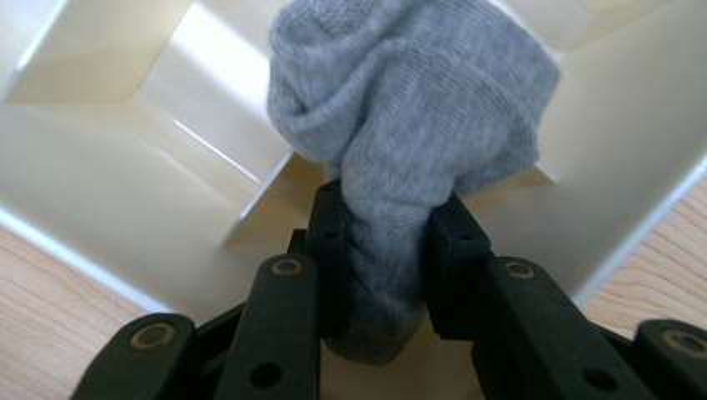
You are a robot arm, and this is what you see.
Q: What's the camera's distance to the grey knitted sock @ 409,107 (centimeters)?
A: Approximately 7.3 cm.
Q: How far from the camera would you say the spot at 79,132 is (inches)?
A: Approximately 3.6 in.
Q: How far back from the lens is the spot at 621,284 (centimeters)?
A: Approximately 15.5 cm.
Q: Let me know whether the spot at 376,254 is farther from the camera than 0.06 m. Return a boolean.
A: True
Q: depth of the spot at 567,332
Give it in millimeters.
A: Approximately 52 mm.
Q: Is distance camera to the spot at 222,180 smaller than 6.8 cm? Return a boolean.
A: False
